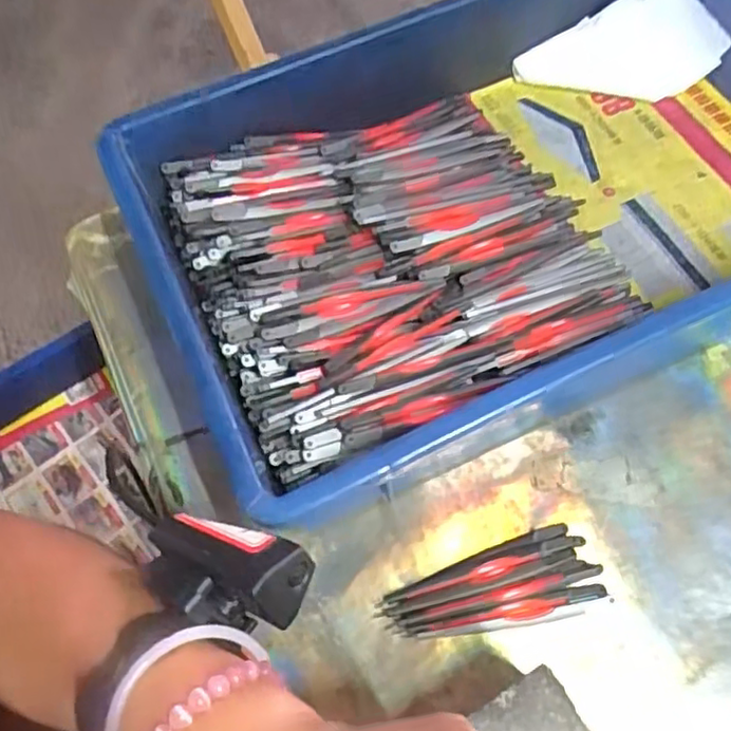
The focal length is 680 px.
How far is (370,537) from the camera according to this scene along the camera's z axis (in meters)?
0.366

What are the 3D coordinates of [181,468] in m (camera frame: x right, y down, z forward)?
(-0.108, 0.062, 0.405)

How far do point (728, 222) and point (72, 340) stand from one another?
2.070 feet

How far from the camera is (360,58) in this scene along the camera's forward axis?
0.460 m

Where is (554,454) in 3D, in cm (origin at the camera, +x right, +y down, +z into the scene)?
(10.7, 5.1, 37.6)

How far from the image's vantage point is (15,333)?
1200mm

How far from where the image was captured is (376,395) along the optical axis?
0.350 metres

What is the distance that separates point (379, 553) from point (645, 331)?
178 millimetres

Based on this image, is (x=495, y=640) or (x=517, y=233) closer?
(x=495, y=640)

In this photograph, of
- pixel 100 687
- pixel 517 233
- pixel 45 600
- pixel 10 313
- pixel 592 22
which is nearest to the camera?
pixel 100 687

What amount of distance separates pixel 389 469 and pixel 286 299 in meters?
0.125

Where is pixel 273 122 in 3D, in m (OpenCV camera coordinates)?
(-0.061, -0.162, 0.489)

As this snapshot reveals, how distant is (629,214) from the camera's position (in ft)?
1.488

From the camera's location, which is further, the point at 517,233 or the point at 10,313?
the point at 10,313

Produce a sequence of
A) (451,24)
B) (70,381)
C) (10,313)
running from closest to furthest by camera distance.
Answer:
(451,24)
(70,381)
(10,313)

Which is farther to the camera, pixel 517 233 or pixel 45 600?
pixel 517 233

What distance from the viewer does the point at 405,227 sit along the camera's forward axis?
41.1 centimetres

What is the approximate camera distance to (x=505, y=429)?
383 mm

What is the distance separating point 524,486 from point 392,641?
11.1cm

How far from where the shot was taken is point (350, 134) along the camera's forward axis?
493 millimetres

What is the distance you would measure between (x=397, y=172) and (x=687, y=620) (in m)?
0.304

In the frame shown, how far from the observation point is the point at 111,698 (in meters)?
0.238

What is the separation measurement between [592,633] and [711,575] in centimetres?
7.1
